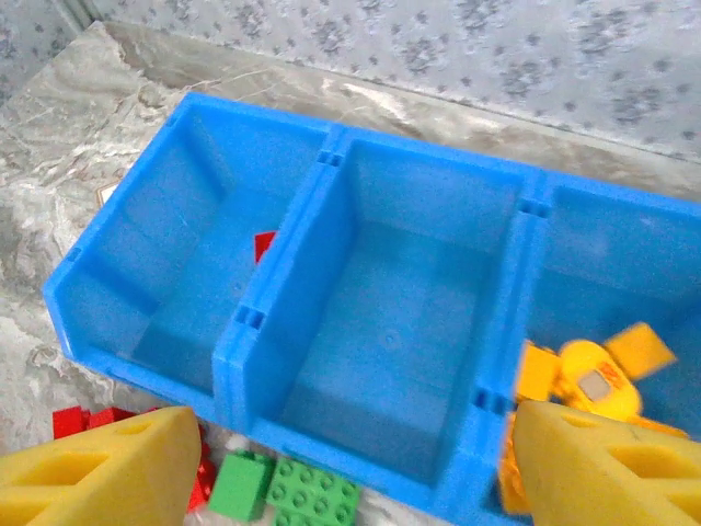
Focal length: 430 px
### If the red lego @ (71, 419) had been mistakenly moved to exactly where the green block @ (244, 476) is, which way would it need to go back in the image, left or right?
left

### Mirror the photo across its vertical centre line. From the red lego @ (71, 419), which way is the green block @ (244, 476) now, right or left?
left

